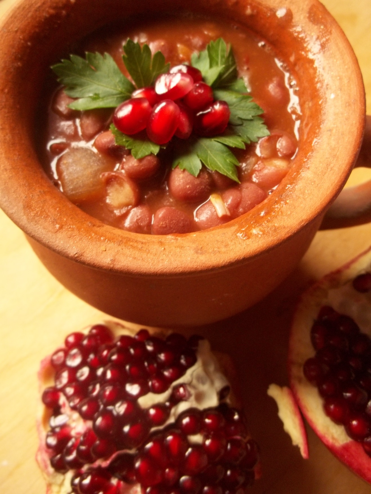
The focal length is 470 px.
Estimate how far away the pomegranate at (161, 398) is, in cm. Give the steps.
Endpoints: (37, 451), (257, 451)
Real span ≈ 8.2 cm
Span in the image = 257 - 37 = 220 px
Distance = focal length * real span / span in the image = 470 * 8.2 / 220 = 17.5 cm
